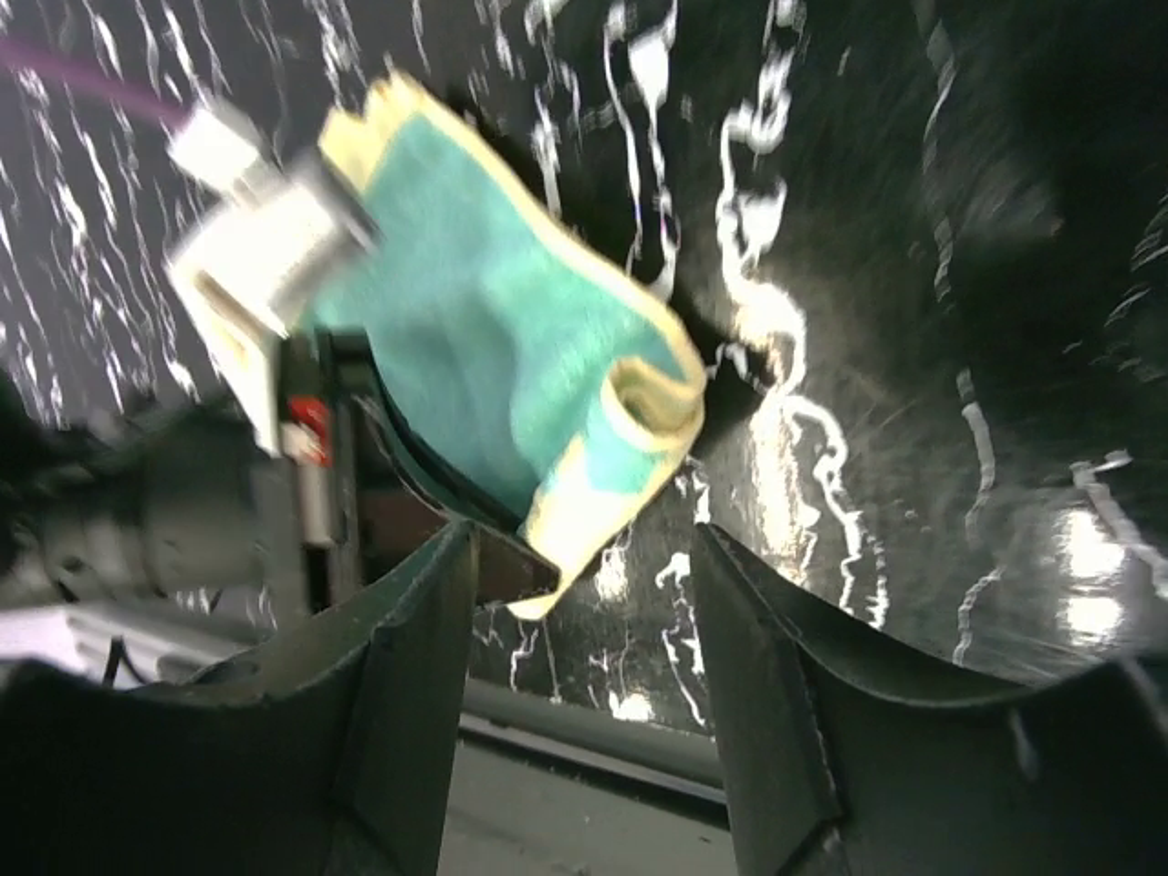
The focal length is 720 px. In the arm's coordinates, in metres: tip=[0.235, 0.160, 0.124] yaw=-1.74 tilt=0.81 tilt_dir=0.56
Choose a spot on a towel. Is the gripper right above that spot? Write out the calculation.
Towel: pixel (550, 378)
Where the gripper would land: (783, 420)
Error right in the picture ~ -0.084 m
Error up in the picture ~ 0.008 m
Picture right, in the arm's axes = (cos(yaw), sin(yaw)) = (cos(-1.74), sin(-1.74)) = (-0.168, -0.986)
Picture up, in the arm's axes = (-sin(yaw), cos(yaw)) = (0.986, -0.168)
Move = error right * picture right + error up * picture up = -0.084 * (-0.168, -0.986) + 0.008 * (0.986, -0.168) = (0.022, 0.081) m
Goal = tip + move = (0.235, 0.160) + (0.022, 0.081) = (0.257, 0.241) m
Distance to move = sqrt(0.022**2 + 0.081**2) = 0.084 m
Lined up (within 0.02 m)? 0.084 >= 0.02, so no
